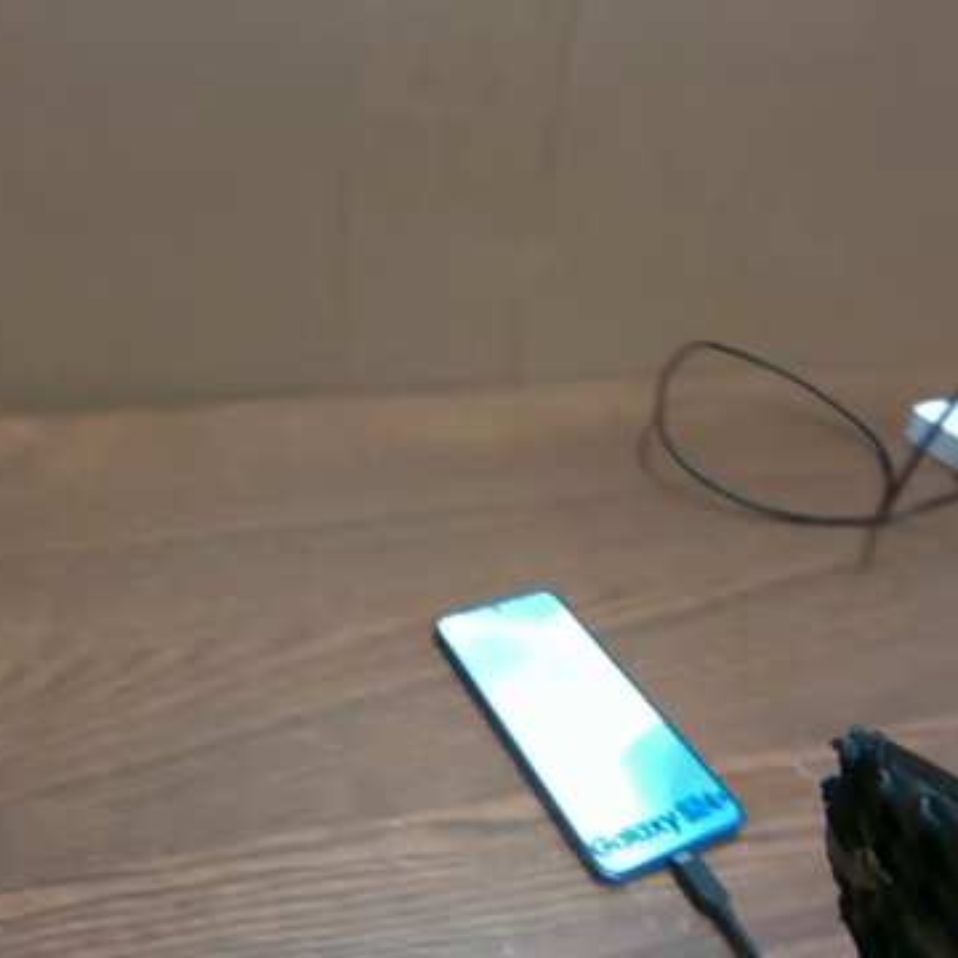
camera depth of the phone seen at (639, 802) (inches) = 14.5
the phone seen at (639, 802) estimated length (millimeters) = 151
